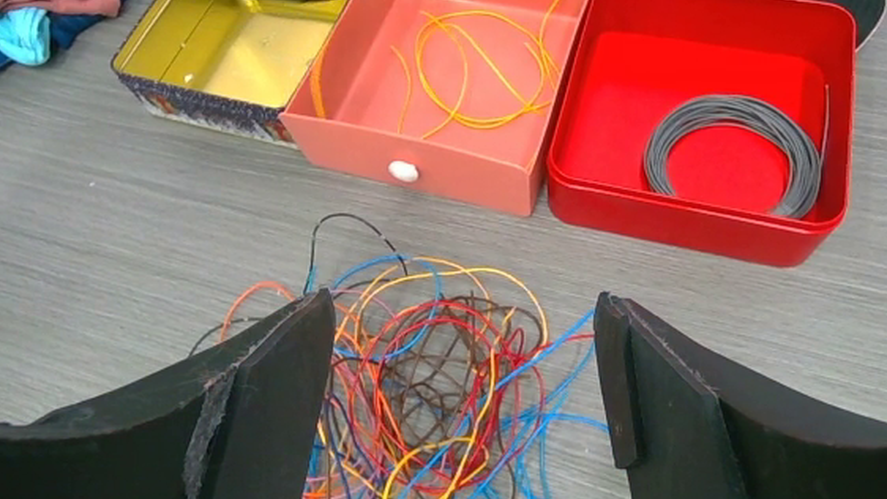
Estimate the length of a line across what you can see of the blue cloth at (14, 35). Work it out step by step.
True span ≈ 4.4 cm
Endpoints: (14, 10), (14, 60)
Span in the image = 60 - 10 = 50 px
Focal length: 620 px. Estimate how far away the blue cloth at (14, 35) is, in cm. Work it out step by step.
Distance from the camera = focal length · true span / span in the image = 620 · 4.4 / 50 = 54.6 cm
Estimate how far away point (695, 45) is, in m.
0.50
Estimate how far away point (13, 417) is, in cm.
42.5
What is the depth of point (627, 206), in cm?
39.6
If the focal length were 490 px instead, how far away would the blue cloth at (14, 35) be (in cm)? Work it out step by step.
Distance from the camera = focal length · true span / span in the image = 490 · 4.4 / 50 = 43.1 cm
